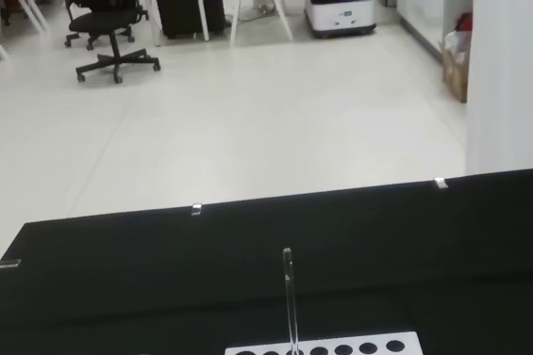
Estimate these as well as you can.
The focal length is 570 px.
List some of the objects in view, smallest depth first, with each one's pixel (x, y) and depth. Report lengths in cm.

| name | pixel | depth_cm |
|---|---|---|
| cardboard box | [456, 68] | 334.9 |
| black office chair | [107, 17] | 358.1 |

